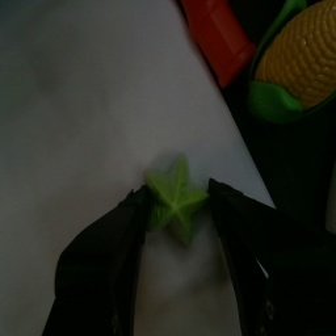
straight-line distance the surface at [30, 108] to the surface at [314, 263] ... 18cm.
straight-line distance the surface at [84, 201] to the surface at [26, 233] ... 4cm.
straight-line distance the surface at [110, 238] to the surface at [17, 151] ... 11cm.
distance camera to the surface at [163, 125] ... 15cm.
viewer distance to the surface at [314, 263] ... 7cm.
extra camera distance the surface at [84, 201] compared to the surface at [110, 238] ... 6cm.
